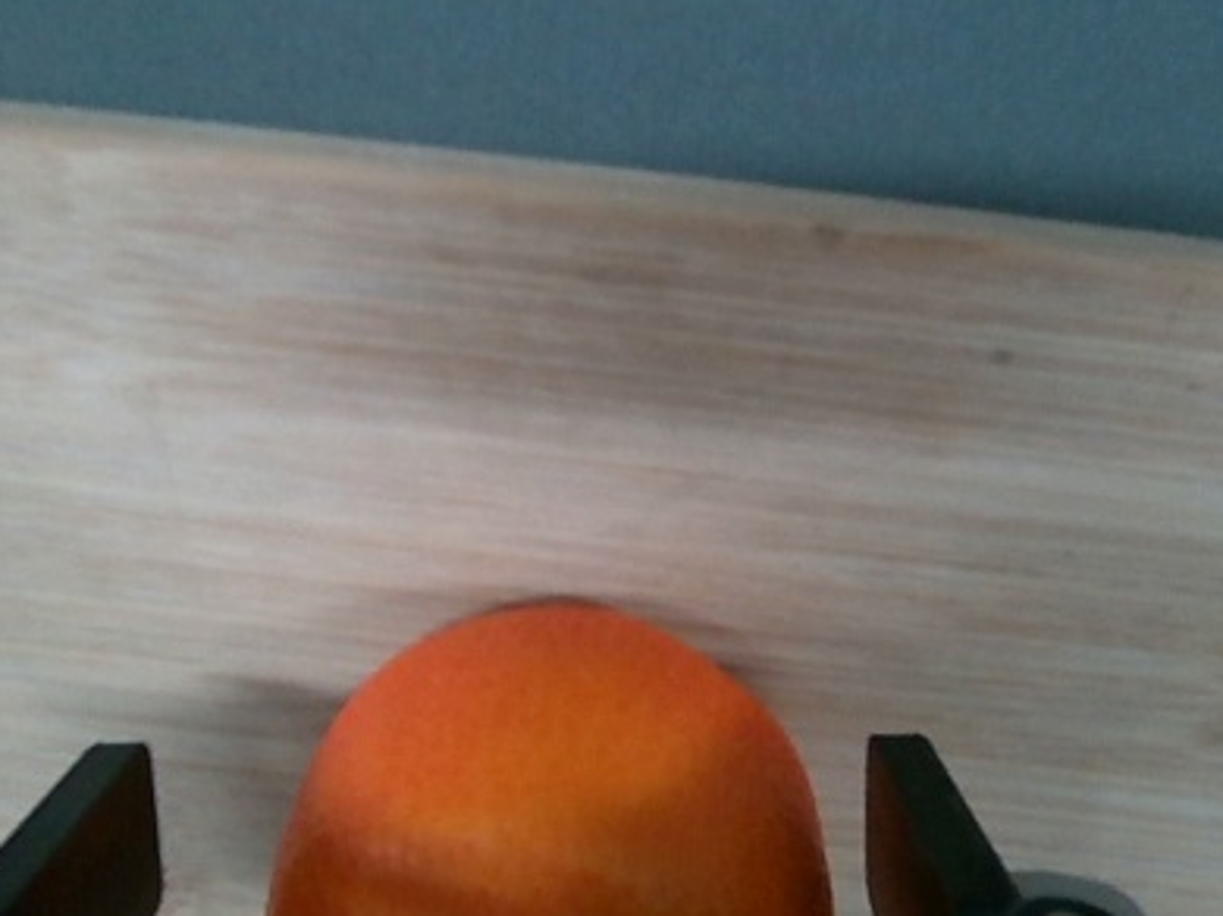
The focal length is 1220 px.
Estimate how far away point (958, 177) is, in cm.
15.2
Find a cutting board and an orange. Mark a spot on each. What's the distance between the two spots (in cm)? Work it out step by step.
Cutting board: at (14, 437), depth ≈ 16.1 cm
Orange: at (553, 870), depth ≈ 12.6 cm
Gap across the image ≈ 8.5 cm
Depth gap = 16.1 - 12.6 = 3.5 cm
Straight-line distance = √(gap across the image² + depth gap²) = √(8.5² + 3.5²) = 9.2 cm
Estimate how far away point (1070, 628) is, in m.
0.16
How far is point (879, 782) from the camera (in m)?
0.14
